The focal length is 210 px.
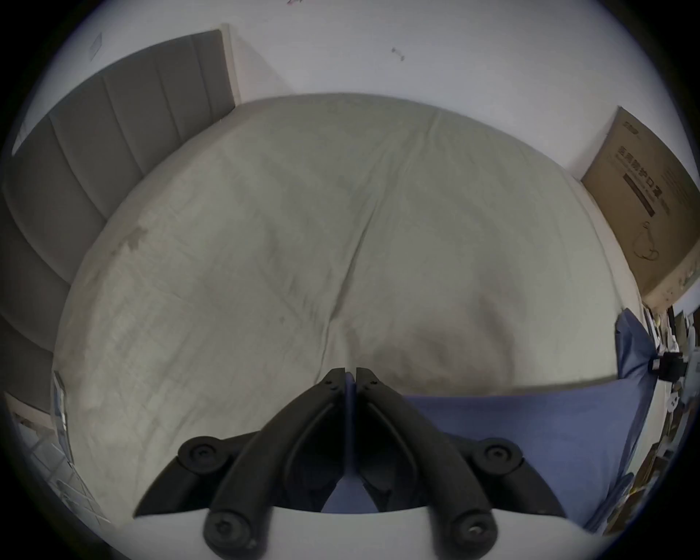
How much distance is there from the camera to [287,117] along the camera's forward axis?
14.28 inches

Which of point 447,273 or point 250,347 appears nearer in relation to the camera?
point 250,347

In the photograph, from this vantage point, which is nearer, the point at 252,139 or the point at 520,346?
the point at 520,346

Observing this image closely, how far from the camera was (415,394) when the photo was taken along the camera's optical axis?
0.127 m

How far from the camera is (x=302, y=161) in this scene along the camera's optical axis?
0.832ft

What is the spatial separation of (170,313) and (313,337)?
14.2 centimetres

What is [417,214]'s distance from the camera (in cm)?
20.7

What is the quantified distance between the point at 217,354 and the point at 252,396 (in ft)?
0.145

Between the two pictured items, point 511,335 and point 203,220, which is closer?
point 511,335

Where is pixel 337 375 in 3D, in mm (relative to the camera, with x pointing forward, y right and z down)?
(95, -6, 47)

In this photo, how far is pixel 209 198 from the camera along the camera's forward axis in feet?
0.720

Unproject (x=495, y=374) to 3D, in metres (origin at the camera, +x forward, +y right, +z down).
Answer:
(0.131, 0.118, 0.077)

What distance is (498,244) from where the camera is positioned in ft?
0.639

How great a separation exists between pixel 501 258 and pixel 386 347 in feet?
0.528

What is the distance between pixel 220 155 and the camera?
282 mm

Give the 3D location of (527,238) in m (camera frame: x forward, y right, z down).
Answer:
(0.205, 0.233, -0.056)

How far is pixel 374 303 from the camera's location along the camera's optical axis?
159mm

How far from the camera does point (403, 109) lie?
0.418m

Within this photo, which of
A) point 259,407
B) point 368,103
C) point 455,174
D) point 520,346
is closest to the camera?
point 259,407

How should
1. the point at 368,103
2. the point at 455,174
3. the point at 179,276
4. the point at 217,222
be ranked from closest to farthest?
the point at 179,276, the point at 217,222, the point at 455,174, the point at 368,103

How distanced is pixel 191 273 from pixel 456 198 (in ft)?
1.026

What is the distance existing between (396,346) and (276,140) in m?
0.369

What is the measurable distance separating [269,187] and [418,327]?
0.736 feet
